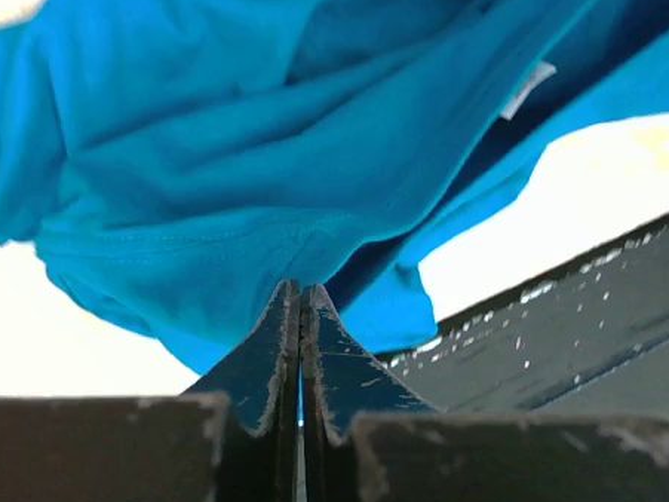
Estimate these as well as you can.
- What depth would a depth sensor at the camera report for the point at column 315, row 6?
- 23.7 cm
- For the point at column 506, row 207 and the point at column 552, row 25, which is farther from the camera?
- The point at column 506, row 207
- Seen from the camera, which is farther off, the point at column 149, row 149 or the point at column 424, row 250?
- The point at column 424, row 250
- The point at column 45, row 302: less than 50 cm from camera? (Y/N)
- Y
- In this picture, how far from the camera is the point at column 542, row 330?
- 31.8 cm
